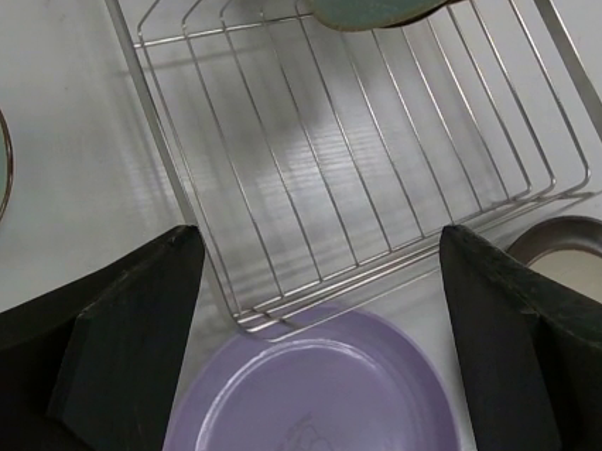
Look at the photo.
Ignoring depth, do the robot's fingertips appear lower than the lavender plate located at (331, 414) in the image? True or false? false
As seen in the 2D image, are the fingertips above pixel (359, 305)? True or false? true
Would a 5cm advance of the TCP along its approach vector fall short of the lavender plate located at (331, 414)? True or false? false
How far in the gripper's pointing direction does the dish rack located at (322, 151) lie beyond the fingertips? approximately 20.1cm
